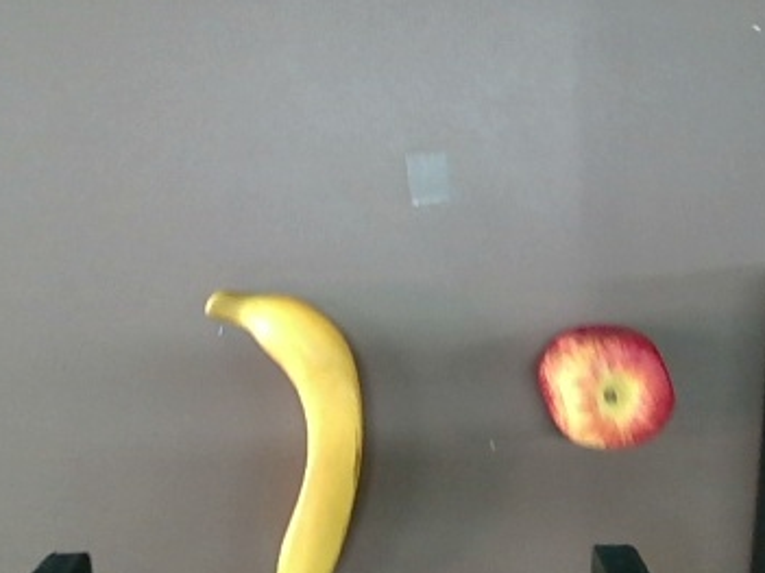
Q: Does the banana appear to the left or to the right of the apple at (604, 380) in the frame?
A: Left
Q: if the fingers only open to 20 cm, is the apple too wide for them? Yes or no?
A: No
